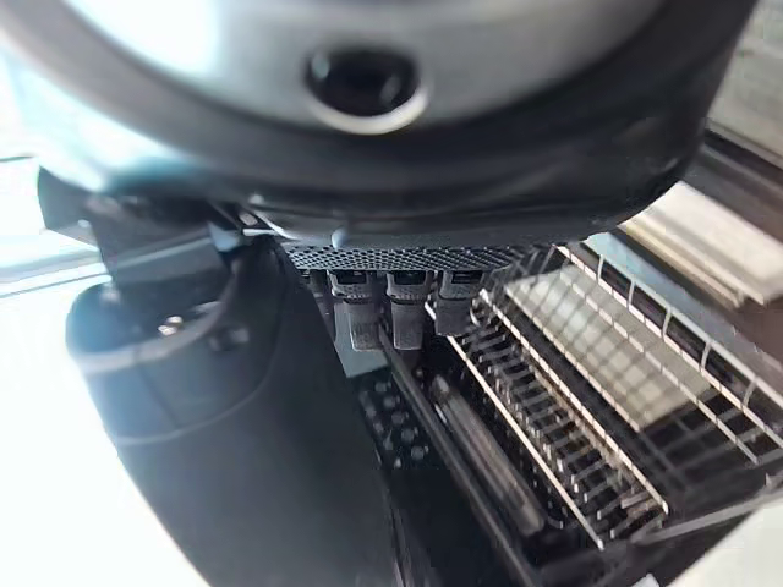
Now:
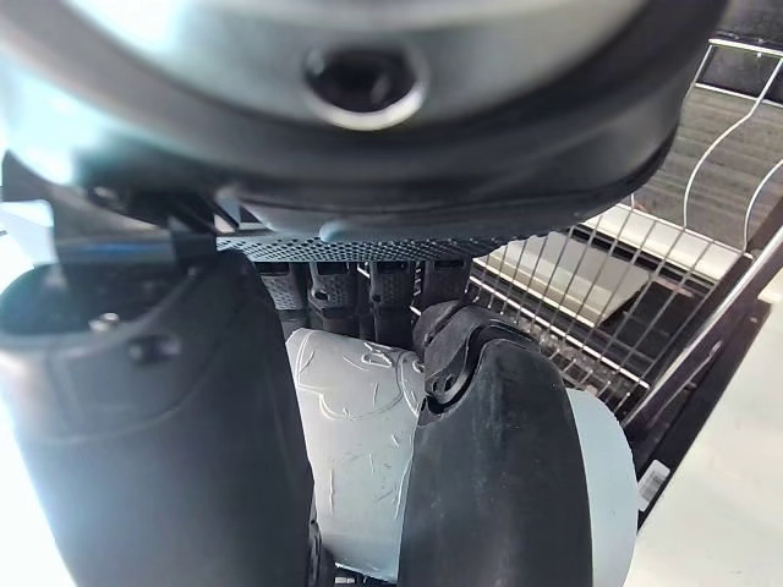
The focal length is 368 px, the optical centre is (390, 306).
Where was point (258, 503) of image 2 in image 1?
on the gripper
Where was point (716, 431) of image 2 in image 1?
[699, 563]
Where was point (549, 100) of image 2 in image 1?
on the gripper
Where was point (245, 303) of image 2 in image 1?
on the gripper
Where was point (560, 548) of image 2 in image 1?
out of view
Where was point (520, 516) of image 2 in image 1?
out of view
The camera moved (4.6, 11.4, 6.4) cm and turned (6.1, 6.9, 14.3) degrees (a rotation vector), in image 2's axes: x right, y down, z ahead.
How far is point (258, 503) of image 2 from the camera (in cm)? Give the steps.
Same point in image 1: it moves with the camera, so can't triangulate
Estimated depth ≈ 5.7 cm
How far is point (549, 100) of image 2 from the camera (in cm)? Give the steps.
Same point in image 1: it moves with the camera, so can't triangulate
Estimated depth ≈ 4.6 cm
